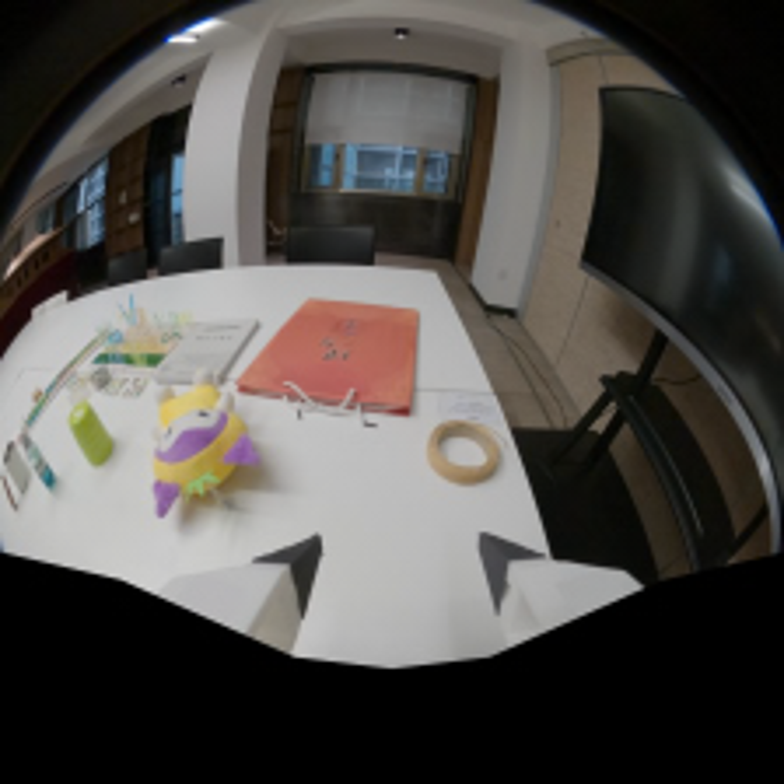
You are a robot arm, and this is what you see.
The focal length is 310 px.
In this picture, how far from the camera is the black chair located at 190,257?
about 1.280 metres
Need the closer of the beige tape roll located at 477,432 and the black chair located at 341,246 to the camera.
the beige tape roll
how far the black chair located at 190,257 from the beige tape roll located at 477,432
about 1.700 metres
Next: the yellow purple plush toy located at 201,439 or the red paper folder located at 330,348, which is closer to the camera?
the yellow purple plush toy
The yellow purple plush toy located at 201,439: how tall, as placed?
about 0.086 metres
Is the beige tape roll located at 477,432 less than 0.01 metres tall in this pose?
nope
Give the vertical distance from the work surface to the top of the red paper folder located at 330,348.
about 0.019 metres
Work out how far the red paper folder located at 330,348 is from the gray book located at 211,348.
about 0.258 metres
